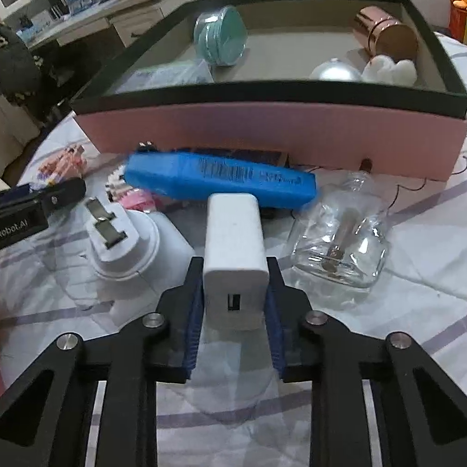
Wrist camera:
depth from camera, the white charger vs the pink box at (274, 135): closer
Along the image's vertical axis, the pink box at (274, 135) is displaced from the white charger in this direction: up.
